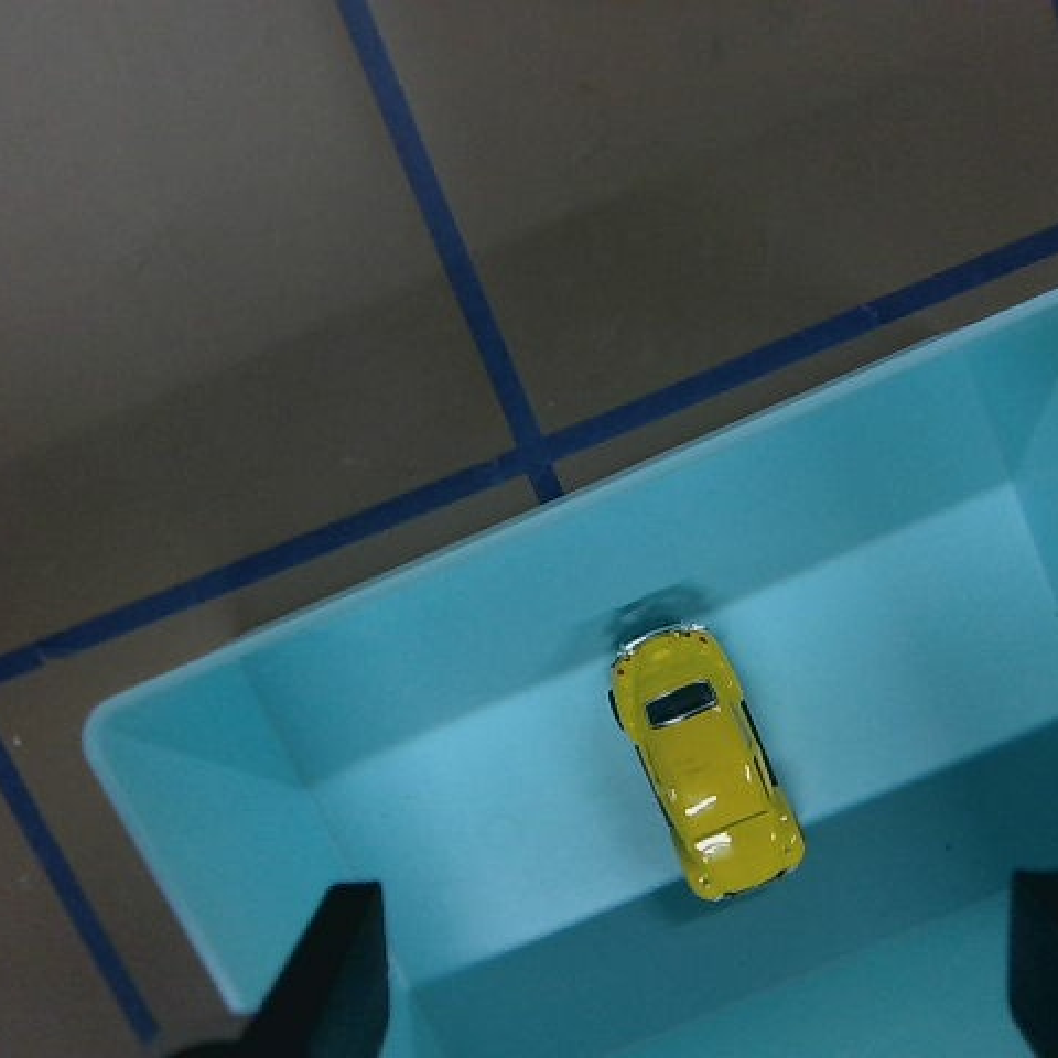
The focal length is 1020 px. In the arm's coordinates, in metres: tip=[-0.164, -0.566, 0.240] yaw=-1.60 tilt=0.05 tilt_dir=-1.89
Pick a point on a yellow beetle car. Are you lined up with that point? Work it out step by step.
Yellow beetle car: at (677, 695)
Spot straight below the gripper: (620, 617)
Error right in the picture ≈ 0.018 m
Error up in the picture ≈ -0.021 m
Picture right, in the arm's axes = (cos(yaw), sin(yaw)) = (cos(-1.60), sin(-1.60)) = (-0.029, -1.000)
Picture up, in the arm's axes = (-sin(yaw), cos(yaw)) = (1.000, -0.029)
Move = error right × picture right + error up × picture up = 0.018 × (-0.029, -1.000) + (-0.021) × (1.000, -0.029) = (-0.022, -0.017) m
New position = tip + move = (-0.164, -0.566) + (-0.022, -0.017) = (-0.186, -0.583) m
Length of the move = √((-0.022)² + (-0.017)²) = 0.028 m
Lined up (within 0.02 m)? 0.028 ≥ 0.02, so no
